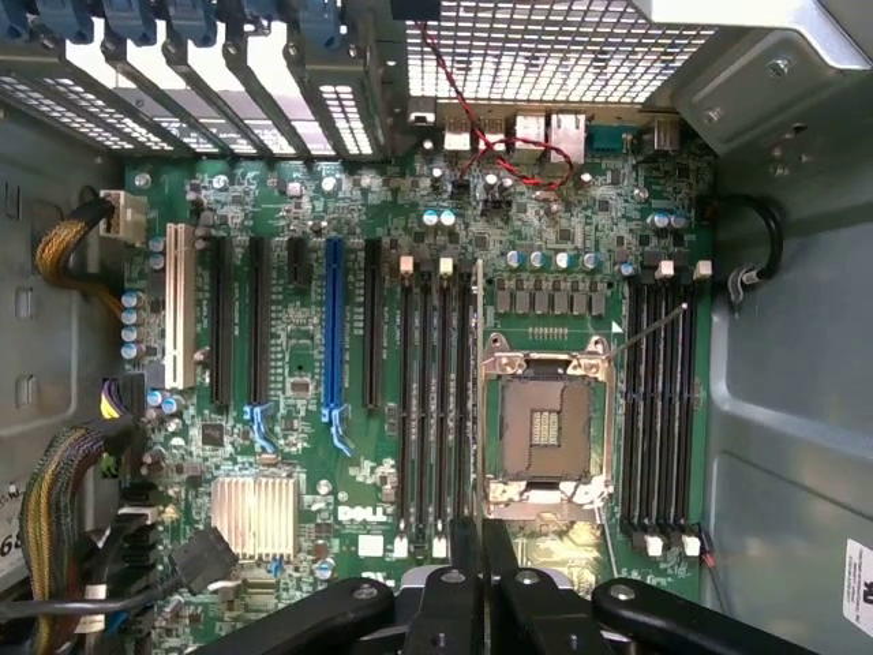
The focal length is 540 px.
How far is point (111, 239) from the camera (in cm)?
28.1
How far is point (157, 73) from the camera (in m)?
0.191
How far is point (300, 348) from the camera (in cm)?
29.4
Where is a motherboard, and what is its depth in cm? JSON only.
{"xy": [379, 354], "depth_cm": 29.2}
